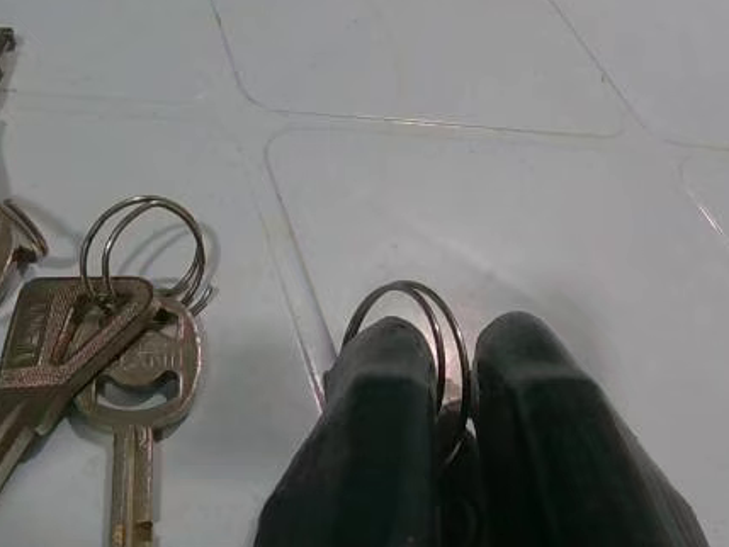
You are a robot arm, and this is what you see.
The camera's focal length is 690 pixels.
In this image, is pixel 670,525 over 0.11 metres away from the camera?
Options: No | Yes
No
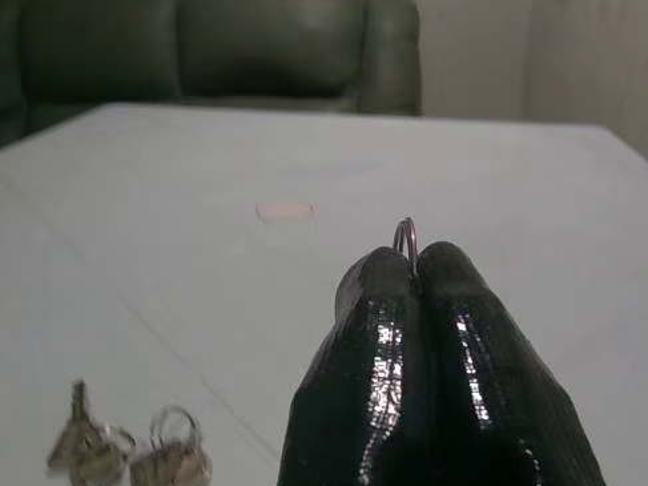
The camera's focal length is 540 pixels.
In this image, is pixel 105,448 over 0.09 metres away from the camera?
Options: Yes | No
Yes
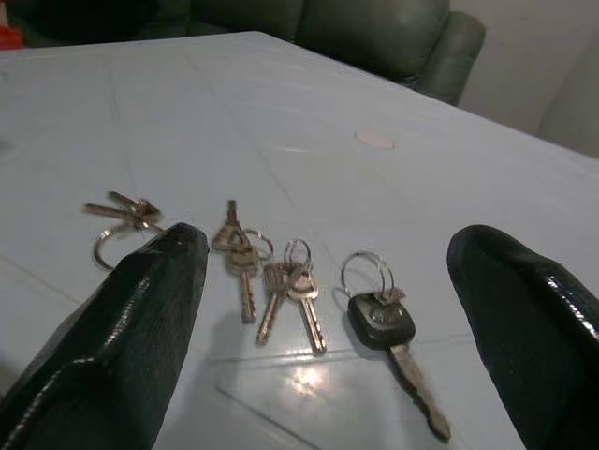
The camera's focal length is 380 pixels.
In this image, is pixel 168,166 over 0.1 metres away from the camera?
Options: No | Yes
Yes
